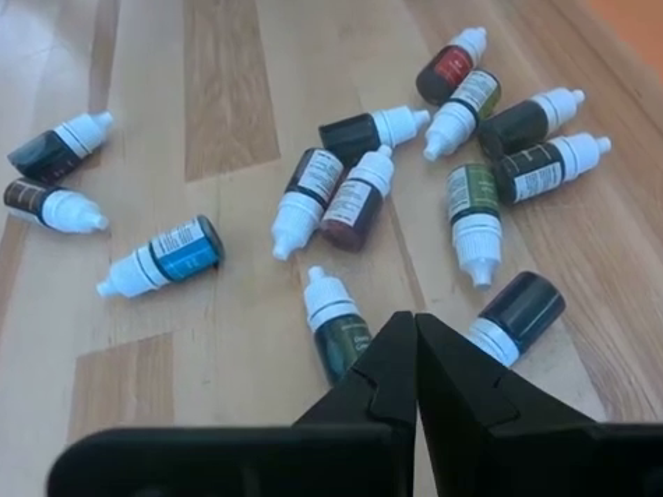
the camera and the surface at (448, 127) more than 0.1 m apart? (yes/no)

yes

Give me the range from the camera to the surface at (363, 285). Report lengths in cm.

17.3 cm

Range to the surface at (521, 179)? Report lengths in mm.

165 mm

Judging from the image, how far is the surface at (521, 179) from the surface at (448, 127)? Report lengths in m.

0.040 m

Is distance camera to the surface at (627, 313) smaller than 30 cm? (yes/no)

yes

